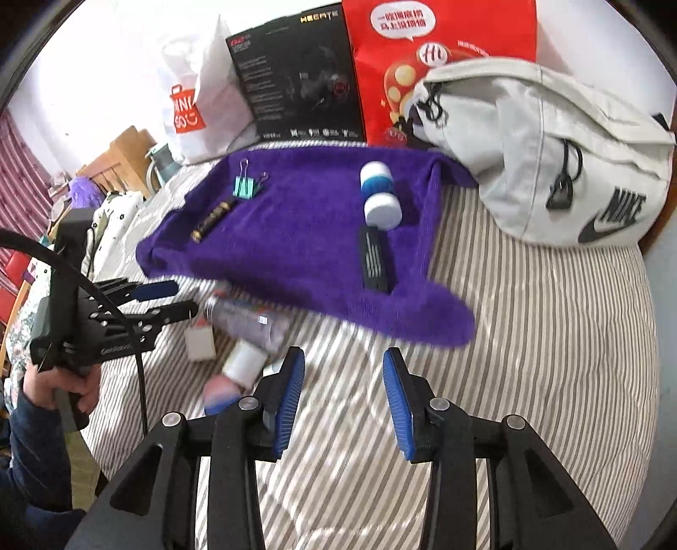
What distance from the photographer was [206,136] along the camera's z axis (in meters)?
0.37

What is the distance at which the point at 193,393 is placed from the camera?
0.20 m

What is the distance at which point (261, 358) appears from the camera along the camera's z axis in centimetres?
19.3

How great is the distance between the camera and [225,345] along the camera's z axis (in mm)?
225

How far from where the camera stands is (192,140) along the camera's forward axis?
1.241 feet

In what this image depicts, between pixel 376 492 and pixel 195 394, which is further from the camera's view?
pixel 195 394

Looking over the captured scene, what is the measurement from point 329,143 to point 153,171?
1.587ft

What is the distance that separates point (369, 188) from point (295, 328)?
15.4 cm

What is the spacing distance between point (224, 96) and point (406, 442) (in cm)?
51.1

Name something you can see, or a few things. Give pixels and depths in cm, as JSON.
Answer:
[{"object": "pale grey fabric backpack", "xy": [550, 157], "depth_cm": 14.1}]

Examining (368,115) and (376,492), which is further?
(368,115)

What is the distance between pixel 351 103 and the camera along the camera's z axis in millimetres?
312

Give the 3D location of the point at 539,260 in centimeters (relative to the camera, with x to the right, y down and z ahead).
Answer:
(20.3, -2.9, 21.4)

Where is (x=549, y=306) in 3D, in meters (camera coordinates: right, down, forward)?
(0.192, 0.017, 0.188)

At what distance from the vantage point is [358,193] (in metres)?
0.29

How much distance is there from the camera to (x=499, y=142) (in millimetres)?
180

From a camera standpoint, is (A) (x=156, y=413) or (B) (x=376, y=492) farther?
(A) (x=156, y=413)

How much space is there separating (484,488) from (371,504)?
84mm
